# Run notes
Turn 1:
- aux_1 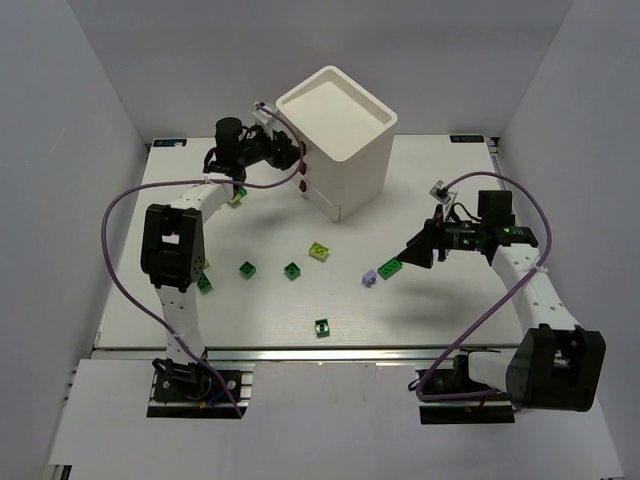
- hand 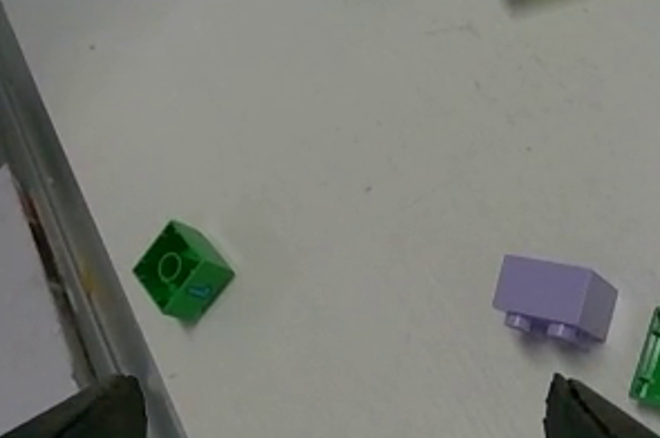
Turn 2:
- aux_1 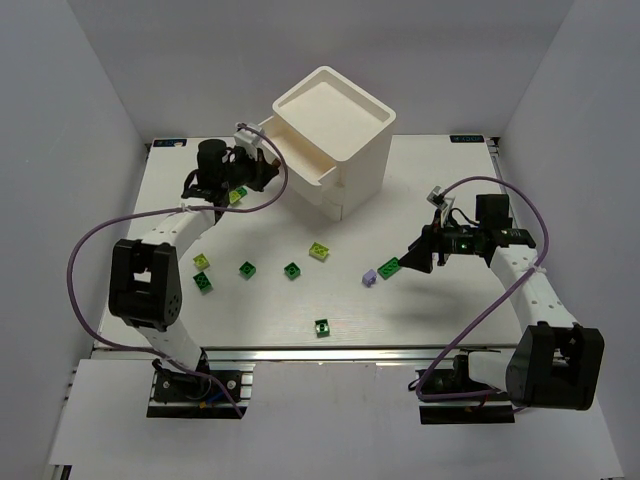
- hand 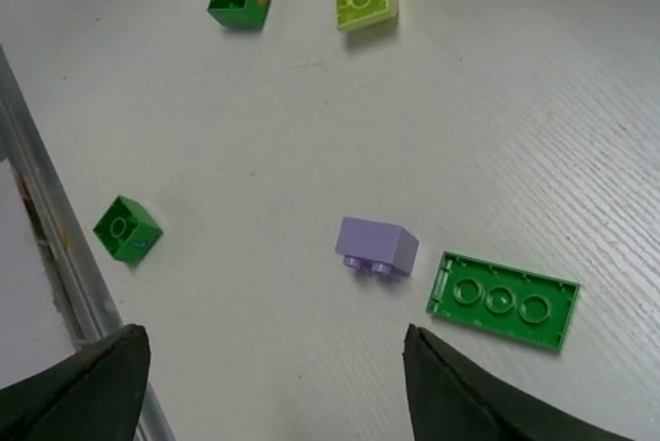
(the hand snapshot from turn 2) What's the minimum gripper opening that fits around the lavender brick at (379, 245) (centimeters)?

2.5

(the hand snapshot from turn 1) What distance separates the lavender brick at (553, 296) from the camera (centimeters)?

28.8

